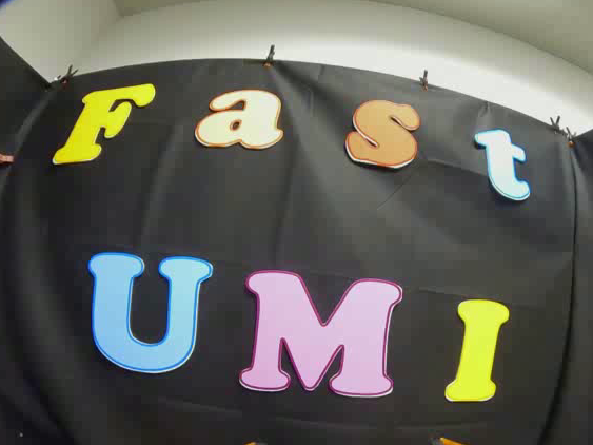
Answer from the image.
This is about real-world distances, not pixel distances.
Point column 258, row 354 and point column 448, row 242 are 0.721 metres apart.
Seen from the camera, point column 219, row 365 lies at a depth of 0.810 metres.
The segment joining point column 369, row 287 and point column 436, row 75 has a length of 1.303 metres.
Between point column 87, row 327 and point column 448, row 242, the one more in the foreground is point column 87, row 327.
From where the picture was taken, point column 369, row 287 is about 0.931 metres away.
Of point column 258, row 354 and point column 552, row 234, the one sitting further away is point column 552, row 234.
